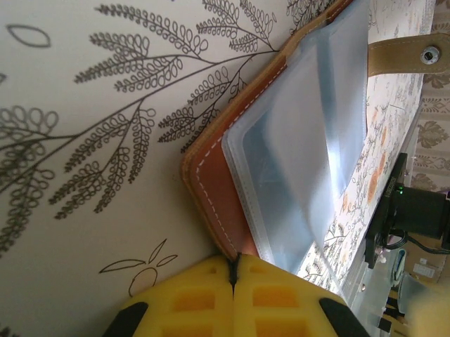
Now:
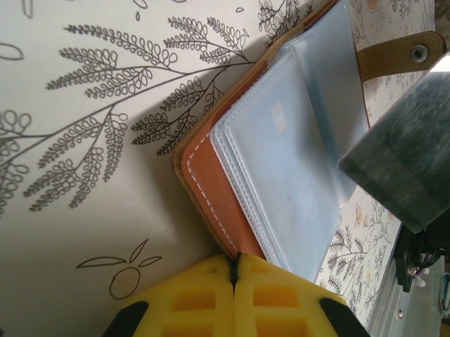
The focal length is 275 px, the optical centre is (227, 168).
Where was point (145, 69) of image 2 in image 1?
[176, 59]
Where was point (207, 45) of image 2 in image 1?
[237, 31]
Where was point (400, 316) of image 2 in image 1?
[363, 289]
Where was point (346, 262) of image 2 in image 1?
[329, 246]
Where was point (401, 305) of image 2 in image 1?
[365, 279]
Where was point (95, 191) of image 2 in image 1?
[120, 193]
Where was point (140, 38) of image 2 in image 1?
[174, 22]
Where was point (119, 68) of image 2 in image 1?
[150, 57]
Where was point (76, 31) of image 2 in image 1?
[109, 13]
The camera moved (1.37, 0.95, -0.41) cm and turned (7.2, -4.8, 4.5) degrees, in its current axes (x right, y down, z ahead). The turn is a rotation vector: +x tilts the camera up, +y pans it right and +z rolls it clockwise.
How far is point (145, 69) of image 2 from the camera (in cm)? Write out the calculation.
Match in image 1: (176, 59)
Lens distortion: small
With the camera's turn undone = (176, 59) rotated by (-7.2, 4.8, -4.5) degrees = (194, 102)
Parallax in x = 194 - 145 = 49 px
Pixels from centre = 194 - 227 = -33 px
Depth = (focal length * move right - pixels from centre * move ahead) / parallax = (275 * 1.37 - (-33) * (-0.41)) / 49 = (376.75 - 13.53) / 49 = 363.22 / 49 = 7.4 cm
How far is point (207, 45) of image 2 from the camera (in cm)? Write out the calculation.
Match in image 1: (237, 31)
Lens distortion: small
With the camera's turn undone = (237, 31) rotated by (-7.2, 4.8, -4.5) degrees = (250, 70)
Parallax in x = 250 - 207 = 43 px
Pixels from centre = 250 - 227 = 23 px
Depth = (focal length * move right - pixels from centre * move ahead) / parallax = (275 * 1.37 - 23 * (-0.41)) / 43 = (376.75 - (-9.43)) / 43 = 386.18 / 43 = 9.0 cm
